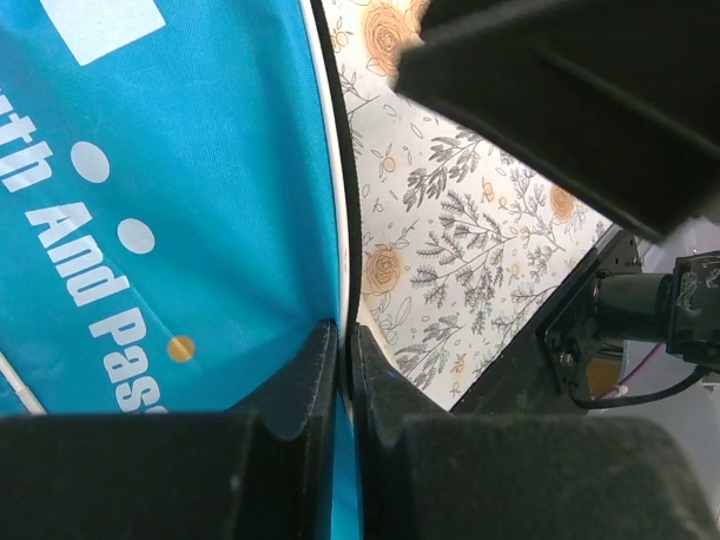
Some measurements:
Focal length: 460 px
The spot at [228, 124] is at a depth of 130 mm.
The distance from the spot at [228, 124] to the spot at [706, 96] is 116 mm.
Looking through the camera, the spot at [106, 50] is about 123 mm away.
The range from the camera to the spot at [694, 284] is 358 mm.
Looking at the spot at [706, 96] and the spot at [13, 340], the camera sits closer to the spot at [706, 96].
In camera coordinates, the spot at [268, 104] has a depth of 128 mm.
